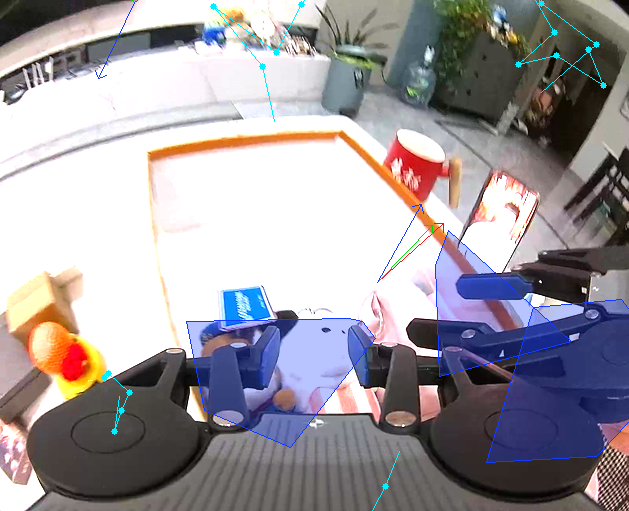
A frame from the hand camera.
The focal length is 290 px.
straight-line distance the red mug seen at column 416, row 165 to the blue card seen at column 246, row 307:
32.3 centimeters
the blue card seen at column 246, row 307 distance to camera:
21.7 centimeters
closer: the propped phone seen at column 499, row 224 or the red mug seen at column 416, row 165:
the propped phone
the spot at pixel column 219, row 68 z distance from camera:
129.3 centimeters
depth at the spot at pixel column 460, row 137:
204.4 centimeters
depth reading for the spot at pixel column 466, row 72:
197.6 centimeters
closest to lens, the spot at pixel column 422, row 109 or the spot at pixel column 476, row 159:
the spot at pixel column 476, row 159
